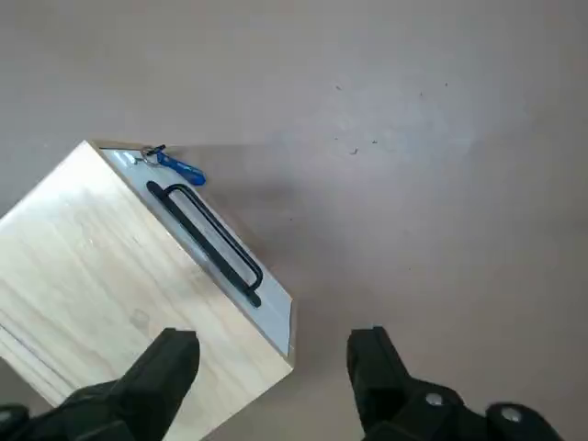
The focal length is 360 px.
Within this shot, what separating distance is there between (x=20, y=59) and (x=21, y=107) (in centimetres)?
7.4

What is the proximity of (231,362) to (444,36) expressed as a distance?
558mm

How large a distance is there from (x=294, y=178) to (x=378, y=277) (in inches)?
8.73

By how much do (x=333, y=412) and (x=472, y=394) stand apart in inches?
10.10

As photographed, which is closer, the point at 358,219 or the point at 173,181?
the point at 173,181

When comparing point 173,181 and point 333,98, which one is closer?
point 173,181

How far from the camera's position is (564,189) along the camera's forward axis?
57.6 cm

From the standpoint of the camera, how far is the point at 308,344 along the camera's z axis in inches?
25.11

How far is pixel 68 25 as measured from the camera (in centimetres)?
55.6

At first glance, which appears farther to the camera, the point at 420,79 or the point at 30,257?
the point at 420,79

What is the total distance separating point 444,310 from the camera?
2.029ft

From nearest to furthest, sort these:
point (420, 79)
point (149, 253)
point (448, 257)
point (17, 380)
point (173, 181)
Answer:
point (149, 253)
point (173, 181)
point (420, 79)
point (448, 257)
point (17, 380)

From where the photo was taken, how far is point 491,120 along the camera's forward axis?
22.09 inches

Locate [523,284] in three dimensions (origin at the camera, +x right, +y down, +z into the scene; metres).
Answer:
(0.389, 0.103, 0.606)

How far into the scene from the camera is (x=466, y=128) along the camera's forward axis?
56.4 cm

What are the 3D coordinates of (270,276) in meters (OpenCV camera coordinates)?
(-0.044, 0.087, 0.602)

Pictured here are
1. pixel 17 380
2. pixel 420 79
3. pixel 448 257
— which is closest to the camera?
pixel 420 79

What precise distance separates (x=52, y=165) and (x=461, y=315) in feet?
2.45

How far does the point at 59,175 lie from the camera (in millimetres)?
384

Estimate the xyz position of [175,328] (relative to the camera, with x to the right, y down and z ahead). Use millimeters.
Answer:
(-140, 121, 411)

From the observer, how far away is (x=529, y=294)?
60.9 centimetres

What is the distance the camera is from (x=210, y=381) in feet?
1.38

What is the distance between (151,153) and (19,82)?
30.3 cm
